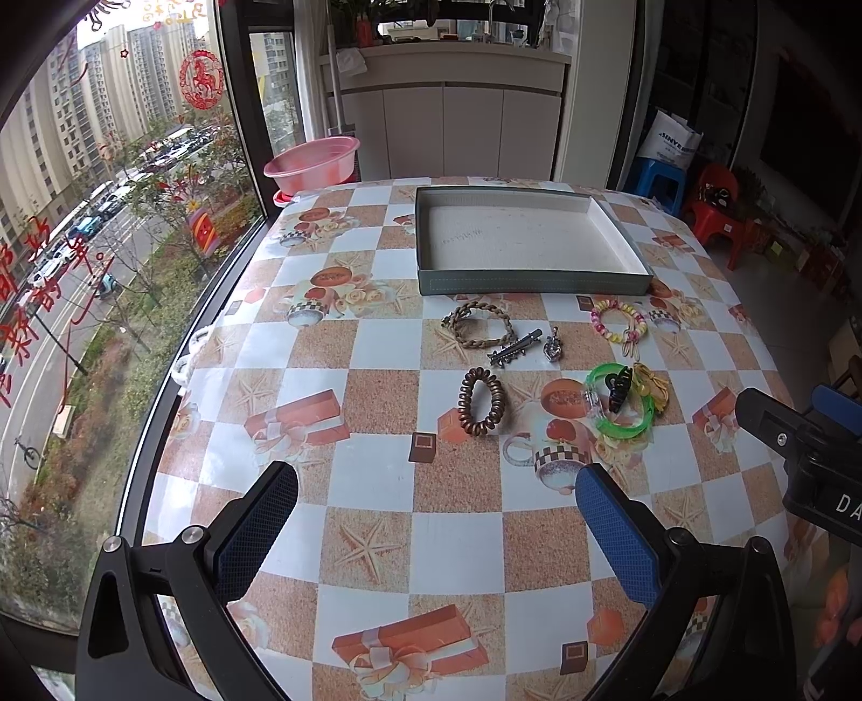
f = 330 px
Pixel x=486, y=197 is 2 cm above the table.
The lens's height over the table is 25 cm.
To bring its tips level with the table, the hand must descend 12 cm.
